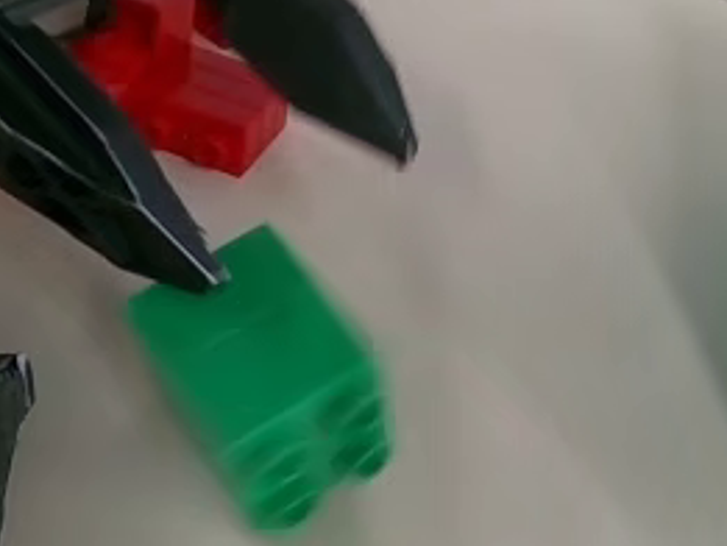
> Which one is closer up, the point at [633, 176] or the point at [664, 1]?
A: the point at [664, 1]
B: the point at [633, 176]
B
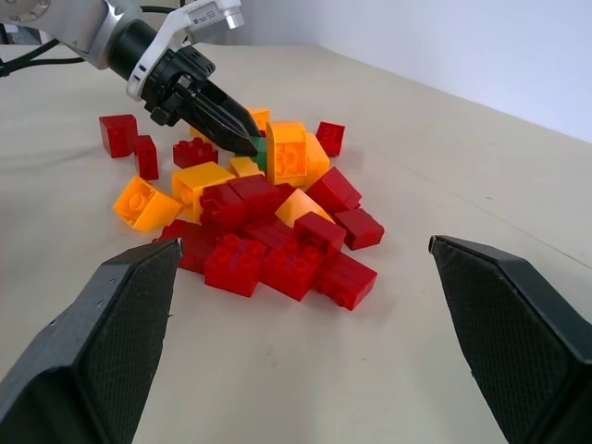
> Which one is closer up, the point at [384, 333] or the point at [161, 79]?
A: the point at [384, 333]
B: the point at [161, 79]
A
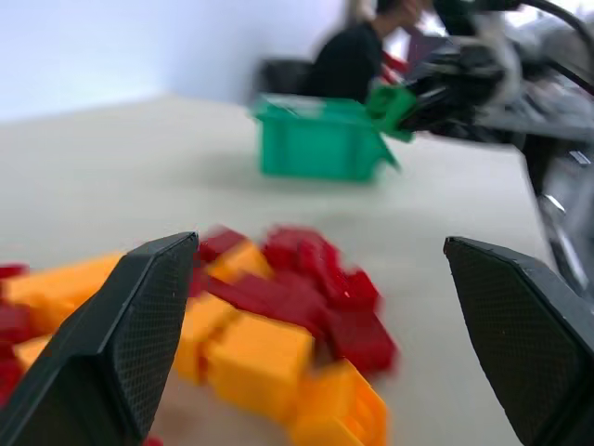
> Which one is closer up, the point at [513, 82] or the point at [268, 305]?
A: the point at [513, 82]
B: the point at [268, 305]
B
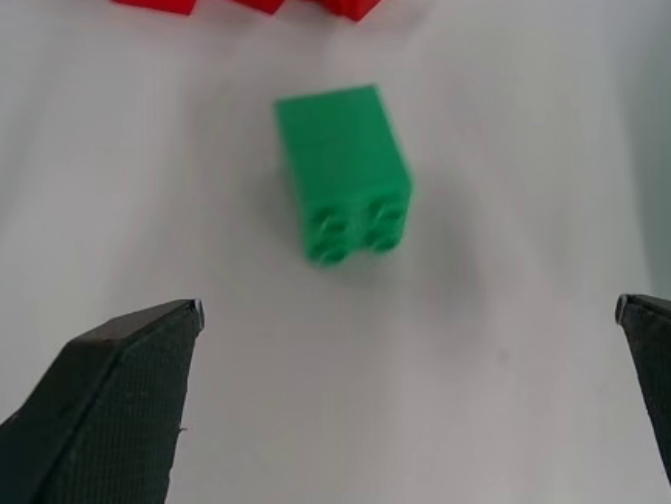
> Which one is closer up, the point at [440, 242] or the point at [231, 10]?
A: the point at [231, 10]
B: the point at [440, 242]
B
